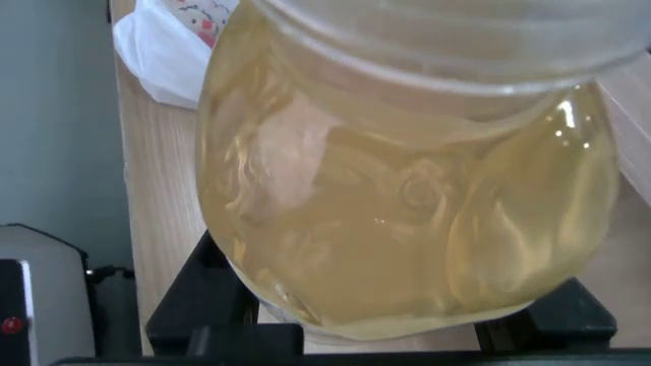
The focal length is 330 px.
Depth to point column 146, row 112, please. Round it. 15 in.
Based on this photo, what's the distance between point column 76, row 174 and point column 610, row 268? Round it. 49 in.
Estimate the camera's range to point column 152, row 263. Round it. 12 in.
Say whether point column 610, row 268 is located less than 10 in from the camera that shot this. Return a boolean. False
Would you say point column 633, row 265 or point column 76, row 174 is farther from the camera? Point column 76, row 174.
